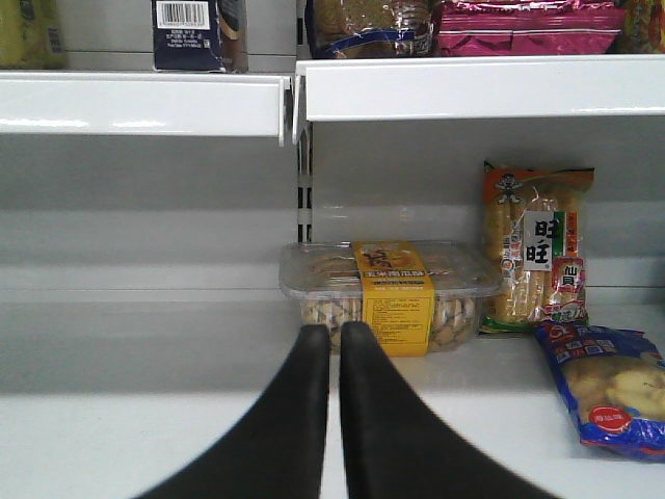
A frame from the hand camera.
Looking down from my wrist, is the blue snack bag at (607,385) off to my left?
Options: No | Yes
No
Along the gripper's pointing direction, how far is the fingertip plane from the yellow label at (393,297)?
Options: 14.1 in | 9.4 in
14.1 in
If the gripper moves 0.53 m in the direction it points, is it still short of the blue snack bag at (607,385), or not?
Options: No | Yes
No
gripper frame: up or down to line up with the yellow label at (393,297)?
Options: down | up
down
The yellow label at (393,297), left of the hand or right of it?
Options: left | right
right
